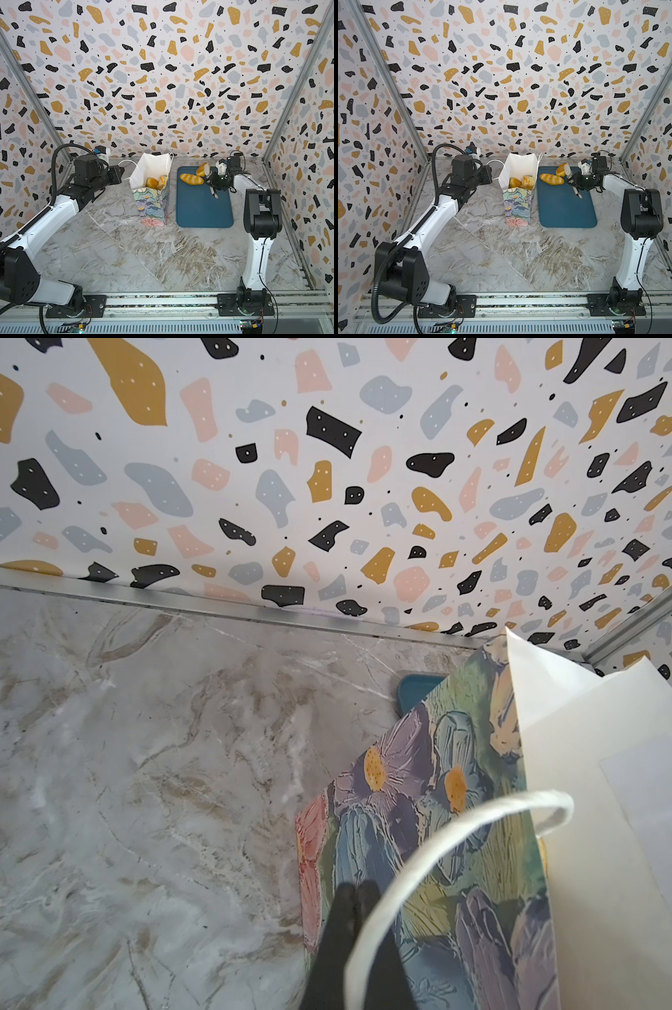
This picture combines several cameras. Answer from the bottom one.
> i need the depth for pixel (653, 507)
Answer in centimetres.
49.2 centimetres
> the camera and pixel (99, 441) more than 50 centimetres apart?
no
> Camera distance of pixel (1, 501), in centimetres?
35.3 centimetres
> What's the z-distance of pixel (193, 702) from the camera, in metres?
0.377 metres
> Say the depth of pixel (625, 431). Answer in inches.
15.8 inches
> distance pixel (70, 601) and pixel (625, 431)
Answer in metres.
0.601 metres
